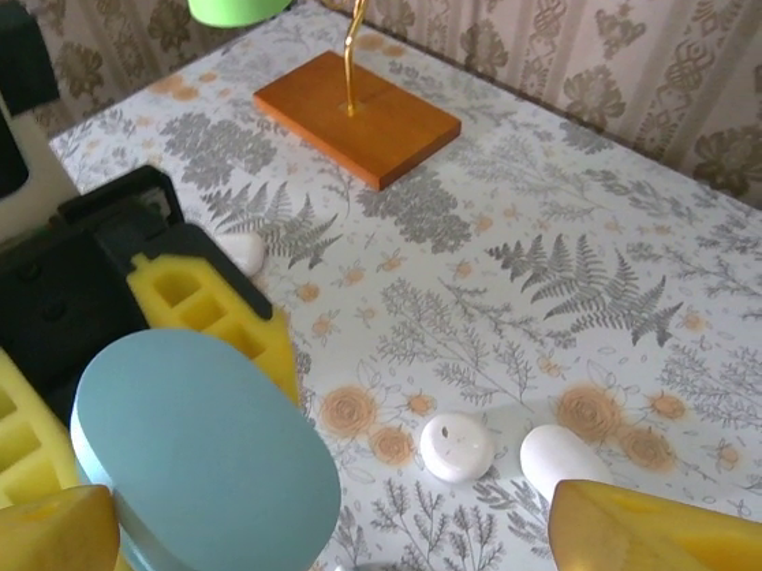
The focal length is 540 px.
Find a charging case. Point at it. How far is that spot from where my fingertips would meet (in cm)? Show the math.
Where the fingertips would meet: at (335, 510), depth ≈ 9.3 cm
Charging case: at (223, 481), depth ≈ 10.1 cm
Ahead = object depth - fingertip depth = 10.1 - 9.3 = 0.8 cm
Right of the fingertips ≈ -2.1 cm
Down from the fingertips ≈ -0.2 cm
Total distance = sqrt(ahead^2 + right^2 + down^2) = sqrt(0.8^2 + (-2.1)^2 + (-0.2)^2) = 2.3 cm
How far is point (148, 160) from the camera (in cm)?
59.5
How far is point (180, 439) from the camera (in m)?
0.103
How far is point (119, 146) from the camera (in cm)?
61.4
